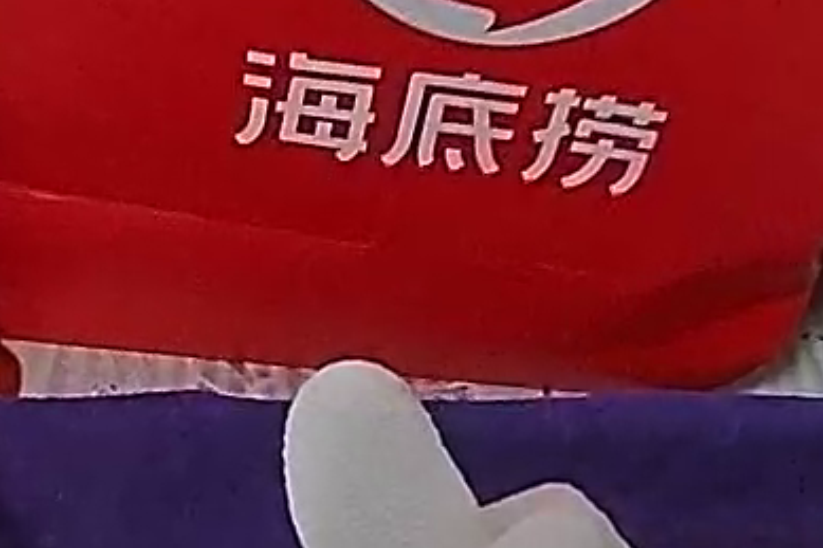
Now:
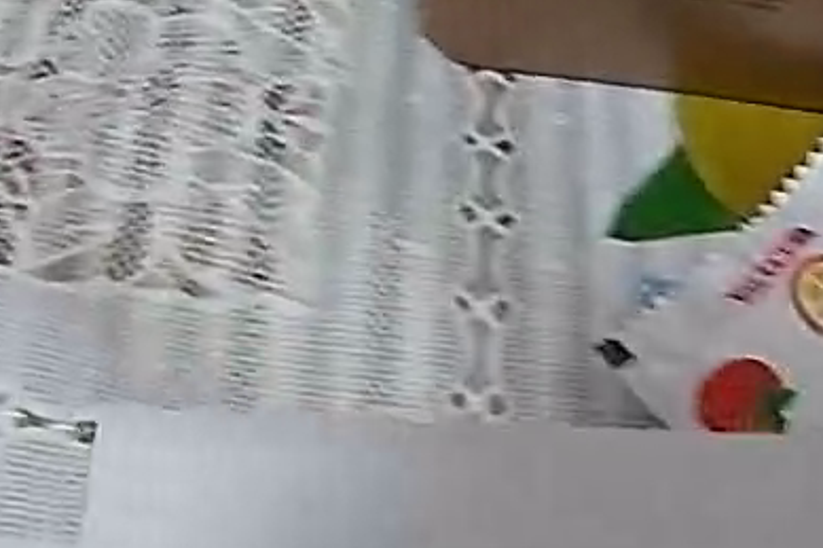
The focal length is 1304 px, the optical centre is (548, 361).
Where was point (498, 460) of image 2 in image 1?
out of view
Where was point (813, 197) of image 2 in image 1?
out of view
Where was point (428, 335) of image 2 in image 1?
out of view
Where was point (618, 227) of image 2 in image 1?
out of view
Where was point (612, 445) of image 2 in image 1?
out of view
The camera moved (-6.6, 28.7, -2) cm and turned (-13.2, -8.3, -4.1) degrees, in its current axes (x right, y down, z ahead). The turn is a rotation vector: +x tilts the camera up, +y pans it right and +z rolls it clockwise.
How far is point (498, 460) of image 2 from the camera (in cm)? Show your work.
In image 1: out of view, so can't triangulate
Depth ≈ 10.6 cm
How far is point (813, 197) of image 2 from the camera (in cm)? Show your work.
In image 1: out of view, so can't triangulate
Depth ≈ 18.0 cm
